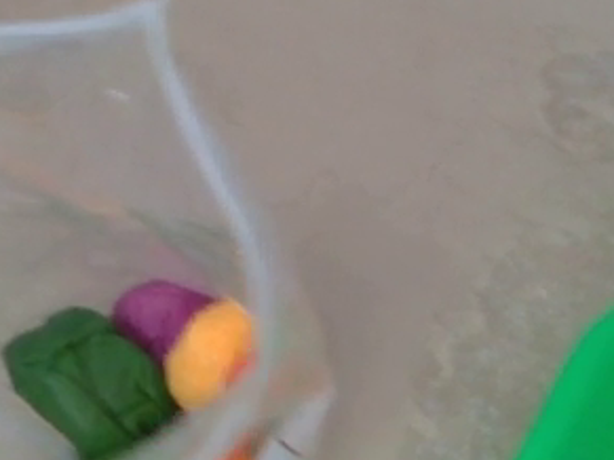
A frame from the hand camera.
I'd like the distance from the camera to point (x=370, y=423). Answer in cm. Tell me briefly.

45.0 cm from the camera.

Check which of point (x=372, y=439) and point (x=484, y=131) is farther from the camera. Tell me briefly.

Point (x=484, y=131), it's more distant.

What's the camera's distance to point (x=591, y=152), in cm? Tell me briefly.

Approximately 51.1 cm.

